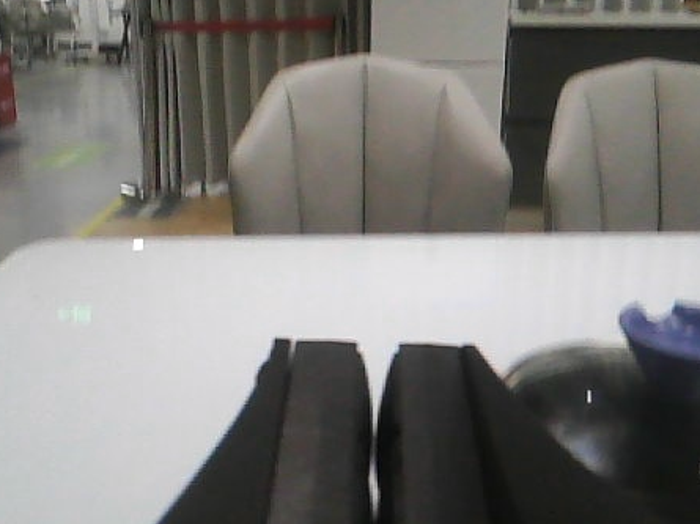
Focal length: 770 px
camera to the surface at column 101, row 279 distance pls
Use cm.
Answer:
79.1 cm
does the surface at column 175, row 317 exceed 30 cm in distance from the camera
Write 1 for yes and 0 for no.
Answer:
1
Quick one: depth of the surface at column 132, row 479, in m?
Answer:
0.477 m
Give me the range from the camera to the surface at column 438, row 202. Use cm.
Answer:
134.1 cm
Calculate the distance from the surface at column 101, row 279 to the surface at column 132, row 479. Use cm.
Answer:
35.4 cm
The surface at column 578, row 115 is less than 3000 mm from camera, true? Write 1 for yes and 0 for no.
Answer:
1
